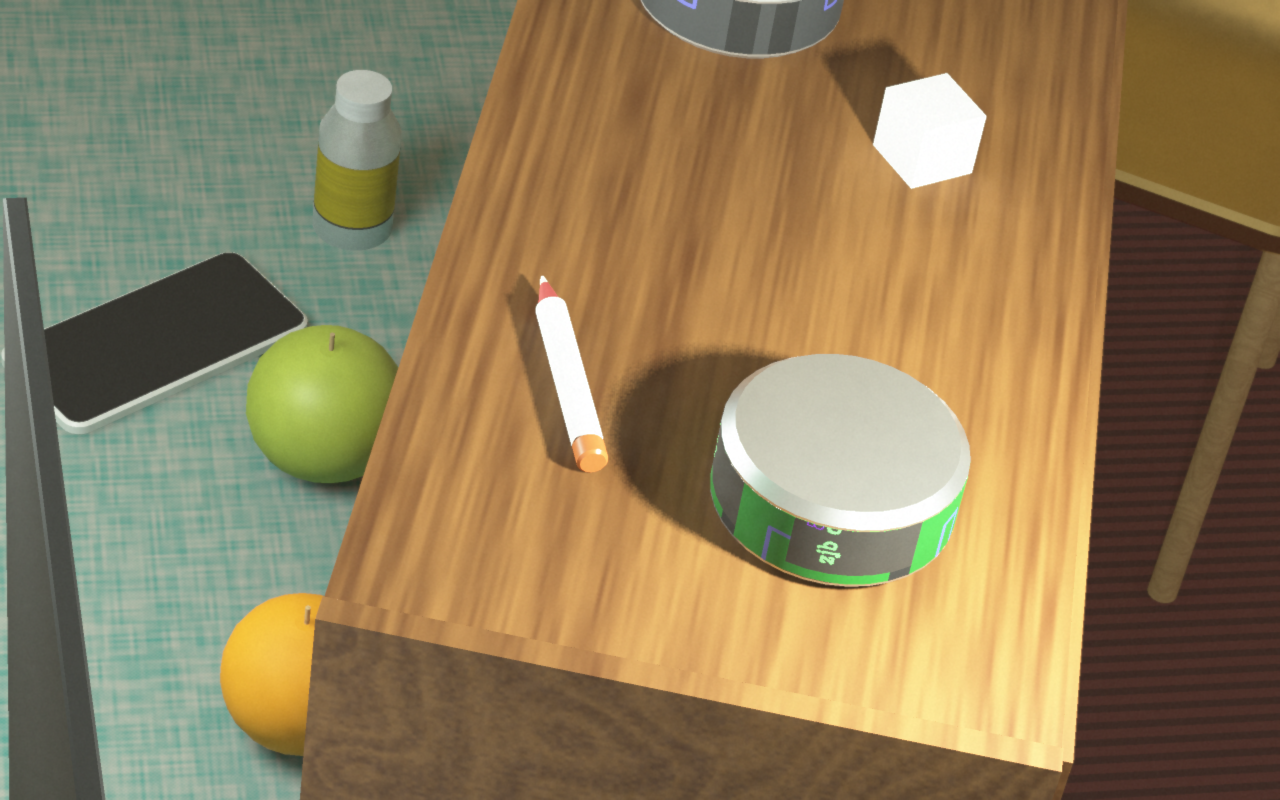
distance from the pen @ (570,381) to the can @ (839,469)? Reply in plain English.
That's roughly 0.4 feet.
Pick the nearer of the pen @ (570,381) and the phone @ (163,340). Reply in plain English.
The pen is closer to the camera.
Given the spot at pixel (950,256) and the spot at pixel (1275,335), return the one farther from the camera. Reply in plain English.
The spot at pixel (1275,335) sits farther back.
